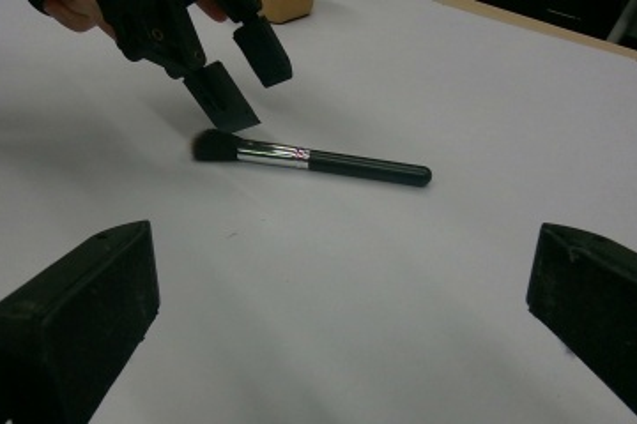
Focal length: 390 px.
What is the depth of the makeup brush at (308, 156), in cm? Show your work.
Real size ≈ 14.8 cm
Opposite edges: (194, 143), (431, 171)
Apparent size = √((431 − 194)² + (171 − 143)²) = 239 px
Distance from the camera = focal length × real size ÷ apparent size = 390 × 14.8 ÷ 239 = 24.2 cm
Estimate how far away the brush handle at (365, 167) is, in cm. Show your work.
Real size ≈ 7.3 cm
Opposite edges: (310, 159), (431, 178)
Apparent size = √((431 − 310)² + (178 − 159)²) = 122 px
Distance from the camera = focal length × real size ÷ apparent size = 390 × 7.3 ÷ 122 = 23.3 cm
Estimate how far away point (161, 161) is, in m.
0.248
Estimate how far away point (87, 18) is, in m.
0.219
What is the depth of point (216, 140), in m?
0.244
